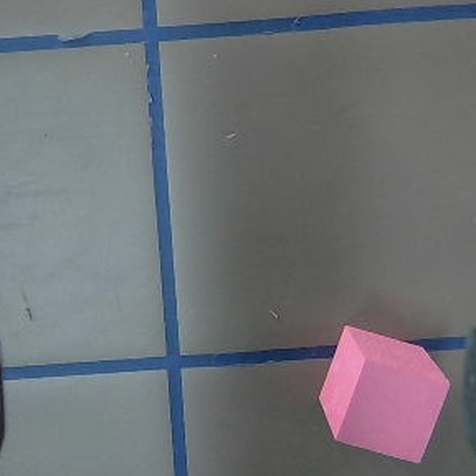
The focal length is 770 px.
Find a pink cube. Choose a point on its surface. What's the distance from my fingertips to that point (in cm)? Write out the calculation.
Where the fingertips would meet: at (232, 345), depth ≈ 15.9 cm
Pink cube: at (385, 390), depth ≈ 49.5 cm
Forward = object depth - fingertip depth = 49.5 - 15.9 = 33.6 cm
Right of the fingertips ≈ 12.2 cm
Down from the fingertips ≈ 11.1 cm
Straight-line distance = √(forward² + right² + down²) = √(33.6² + 12.2² + 11.1²) = 37.4 cm
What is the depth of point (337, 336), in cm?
56.1
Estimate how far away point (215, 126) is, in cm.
53.7
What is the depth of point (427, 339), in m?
0.561
